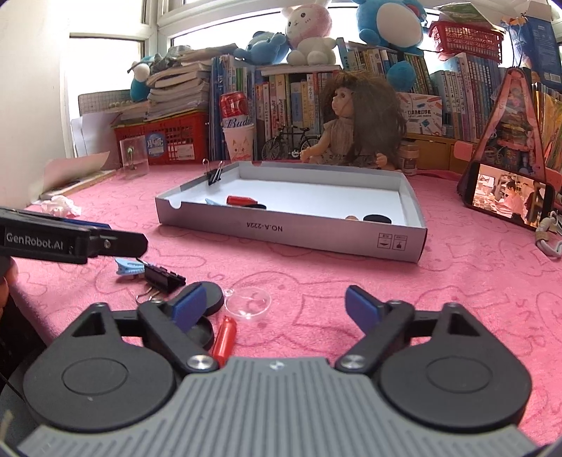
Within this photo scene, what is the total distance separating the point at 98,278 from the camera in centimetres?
20.7

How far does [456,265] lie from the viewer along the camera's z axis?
0.209 metres

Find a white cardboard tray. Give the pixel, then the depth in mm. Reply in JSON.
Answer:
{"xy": [288, 230], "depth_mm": 249}

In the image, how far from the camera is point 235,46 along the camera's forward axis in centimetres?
61.1

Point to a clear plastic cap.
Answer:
[248,303]

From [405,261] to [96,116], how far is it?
94.0cm

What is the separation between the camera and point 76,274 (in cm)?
21.0

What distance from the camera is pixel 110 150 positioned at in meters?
0.756

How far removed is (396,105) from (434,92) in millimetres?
209

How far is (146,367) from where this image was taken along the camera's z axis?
50 mm

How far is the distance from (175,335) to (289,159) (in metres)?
0.627

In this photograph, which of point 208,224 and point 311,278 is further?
point 208,224

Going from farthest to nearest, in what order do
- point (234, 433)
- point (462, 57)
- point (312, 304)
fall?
point (462, 57), point (312, 304), point (234, 433)

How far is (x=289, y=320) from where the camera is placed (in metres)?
0.169

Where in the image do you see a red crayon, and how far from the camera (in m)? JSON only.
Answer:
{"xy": [224, 339], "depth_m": 0.138}

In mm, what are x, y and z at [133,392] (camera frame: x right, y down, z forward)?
(-30, 35, 40)

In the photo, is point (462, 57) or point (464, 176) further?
point (462, 57)

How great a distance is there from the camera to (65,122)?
0.568 m

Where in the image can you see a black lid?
(212, 298)

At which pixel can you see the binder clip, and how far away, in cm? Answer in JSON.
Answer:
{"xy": [164, 277], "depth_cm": 19.0}

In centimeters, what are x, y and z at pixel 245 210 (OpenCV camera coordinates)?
(-3.2, -1.4, 25.7)

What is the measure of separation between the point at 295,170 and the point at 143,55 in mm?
921
